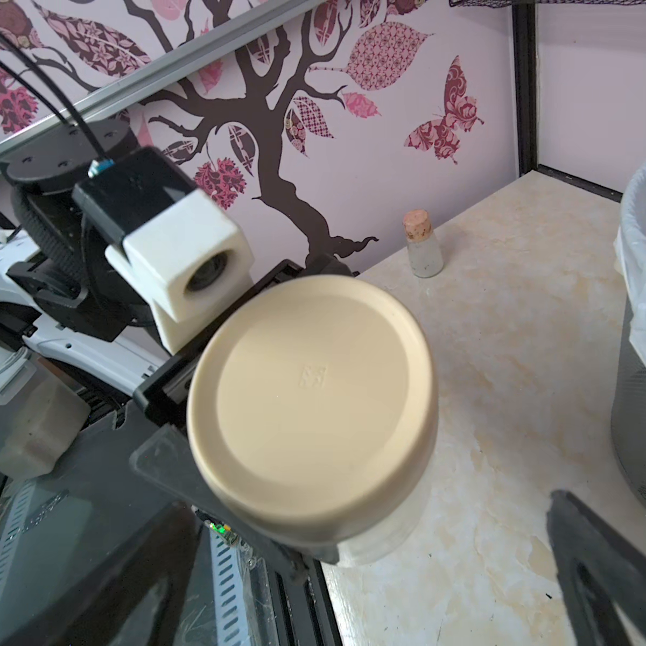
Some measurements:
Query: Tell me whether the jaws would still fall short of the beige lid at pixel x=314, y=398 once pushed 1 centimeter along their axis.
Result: Yes
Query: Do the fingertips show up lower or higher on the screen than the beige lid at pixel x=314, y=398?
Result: Lower
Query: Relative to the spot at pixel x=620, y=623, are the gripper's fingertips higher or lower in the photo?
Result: Higher
